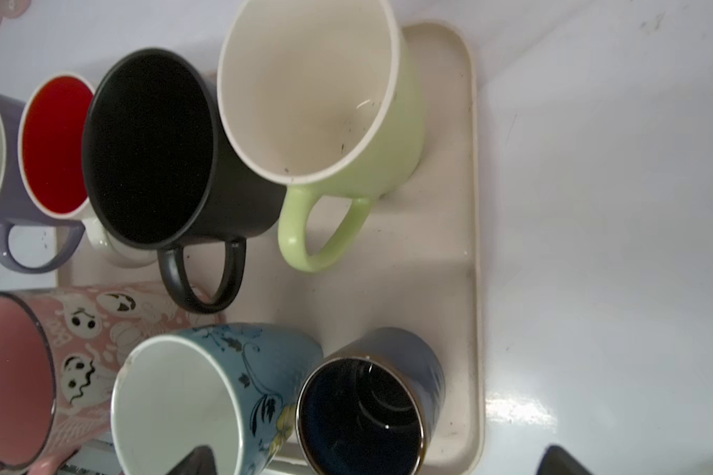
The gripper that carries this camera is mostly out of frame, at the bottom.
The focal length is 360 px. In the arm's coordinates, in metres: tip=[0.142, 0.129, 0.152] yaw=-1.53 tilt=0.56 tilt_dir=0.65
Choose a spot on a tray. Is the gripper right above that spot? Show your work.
Tray: at (403, 280)
Spot straight below the gripper: (418, 387)
Gap right in the image ≈ -0.026 m
Gap up in the image ≈ 0.040 m
Image right, in the arm's axes = (cos(yaw), sin(yaw)) = (cos(-1.53), sin(-1.53)) = (0.041, -0.999)
Image up, in the arm's axes = (-sin(yaw), cos(yaw)) = (0.999, 0.041)
Move = gap right × image right + gap up × image up = -0.026 × (0.041, -0.999) + 0.040 × (0.999, 0.041) = (0.039, 0.028) m
Target = tip + move = (0.142, 0.129) + (0.039, 0.028) = (0.181, 0.157) m
Length of the move = √(0.039² + 0.028²) = 0.048 m
Lined up (within 0.02 m)? 0.048 ≥ 0.02, so no
